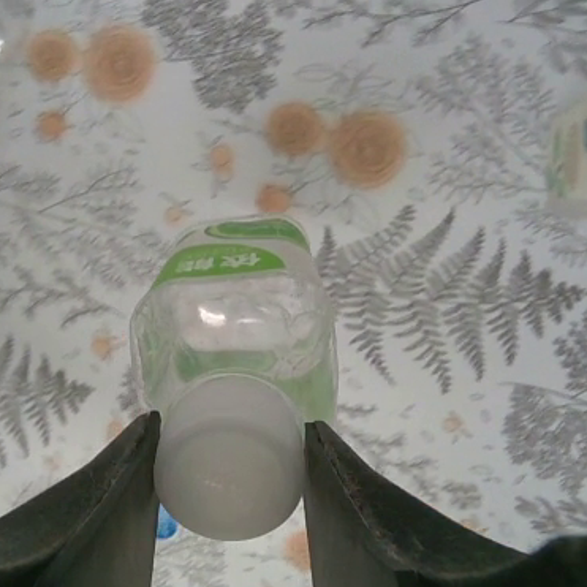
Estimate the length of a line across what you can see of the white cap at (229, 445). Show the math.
True size ≈ 3.6 cm
Opposite edges: (229, 374), (229, 540)
Size in pixels = 540 - 374 = 166 px
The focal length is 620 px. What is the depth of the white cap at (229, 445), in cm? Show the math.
Depth = focal length * true size / size in pixels = 620 * 3.6 / 166 = 13.4 cm
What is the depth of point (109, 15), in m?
0.344
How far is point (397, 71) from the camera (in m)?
0.321
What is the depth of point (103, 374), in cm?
38.9
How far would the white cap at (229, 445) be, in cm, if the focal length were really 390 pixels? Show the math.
Depth = focal length * true size / size in pixels = 390 * 3.6 / 166 = 8.5 cm
